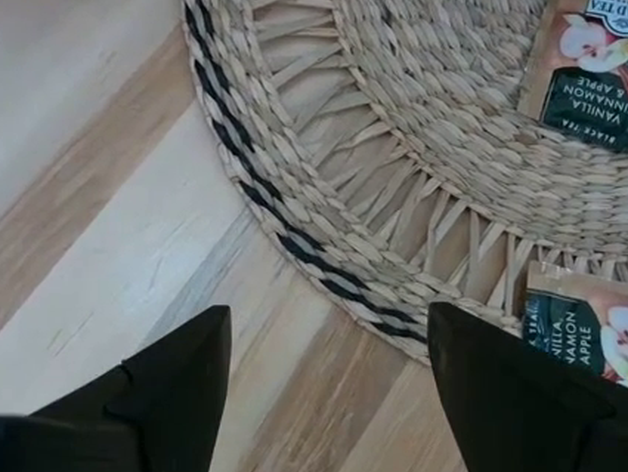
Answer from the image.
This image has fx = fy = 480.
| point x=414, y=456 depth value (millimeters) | 179 |
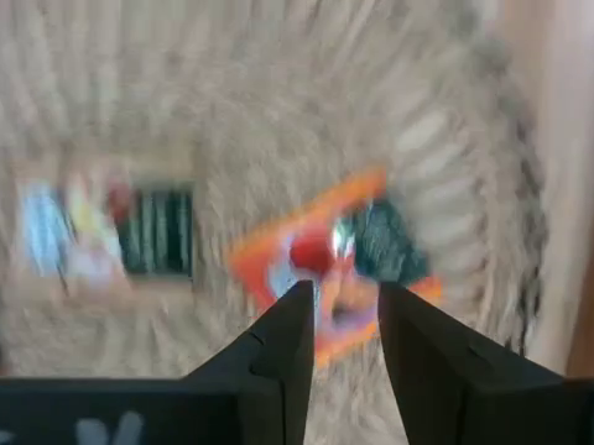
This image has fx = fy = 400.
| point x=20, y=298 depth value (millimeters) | 178 |
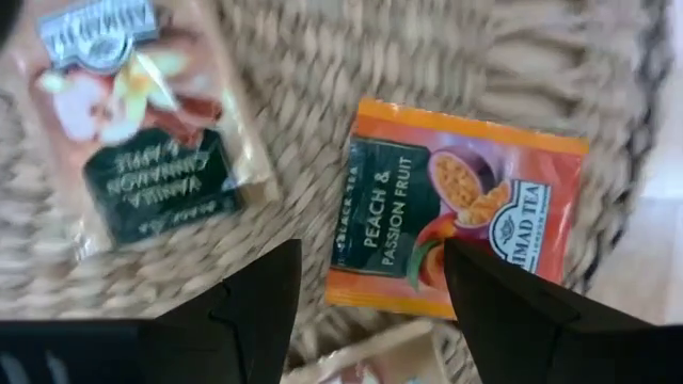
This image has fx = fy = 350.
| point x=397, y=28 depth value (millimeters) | 109 |
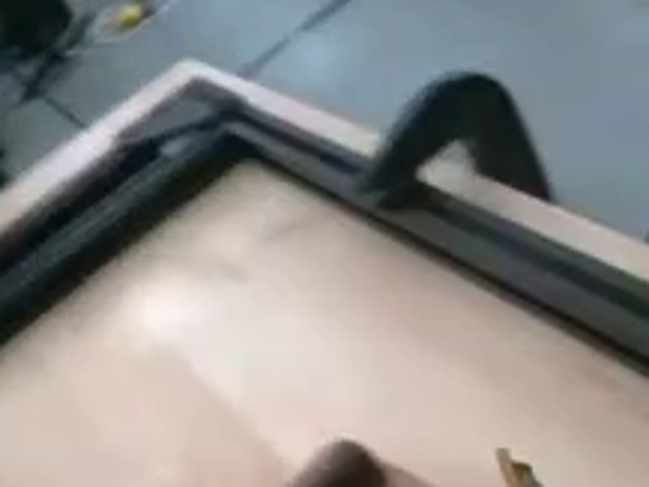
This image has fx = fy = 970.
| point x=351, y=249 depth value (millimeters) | 416 |
